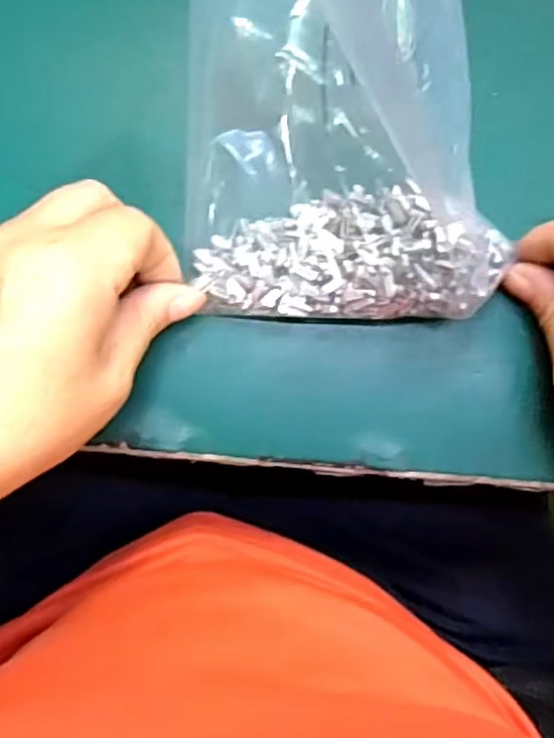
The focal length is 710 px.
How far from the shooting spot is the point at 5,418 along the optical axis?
0.203 m

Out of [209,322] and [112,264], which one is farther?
[209,322]

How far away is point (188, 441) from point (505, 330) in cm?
13.2

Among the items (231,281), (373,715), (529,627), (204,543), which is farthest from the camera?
(529,627)

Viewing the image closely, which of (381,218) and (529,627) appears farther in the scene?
(529,627)

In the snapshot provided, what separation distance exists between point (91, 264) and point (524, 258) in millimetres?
164

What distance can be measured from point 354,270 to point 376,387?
0.048 m

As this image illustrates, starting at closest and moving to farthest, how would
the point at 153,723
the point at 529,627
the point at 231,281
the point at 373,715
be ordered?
the point at 153,723, the point at 373,715, the point at 231,281, the point at 529,627

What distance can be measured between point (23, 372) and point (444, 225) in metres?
0.157

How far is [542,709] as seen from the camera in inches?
14.40

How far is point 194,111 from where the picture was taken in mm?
237

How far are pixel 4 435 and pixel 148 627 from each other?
0.309 feet

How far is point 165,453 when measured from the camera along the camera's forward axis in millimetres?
276

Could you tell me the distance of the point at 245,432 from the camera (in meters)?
0.278

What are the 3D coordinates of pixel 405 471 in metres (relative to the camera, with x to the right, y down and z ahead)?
(0.050, 0.039, 0.280)

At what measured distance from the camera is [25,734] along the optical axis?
197mm

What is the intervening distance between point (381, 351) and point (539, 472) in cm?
7.8

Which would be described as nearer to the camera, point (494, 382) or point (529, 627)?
point (494, 382)

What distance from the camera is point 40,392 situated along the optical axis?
8.06 inches

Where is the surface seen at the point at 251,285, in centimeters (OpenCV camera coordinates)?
(-1.0, -3.2, 27.0)

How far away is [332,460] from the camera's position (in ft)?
0.918

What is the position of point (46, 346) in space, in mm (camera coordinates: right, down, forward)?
(-66, -7, 204)

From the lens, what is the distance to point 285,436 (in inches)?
11.03
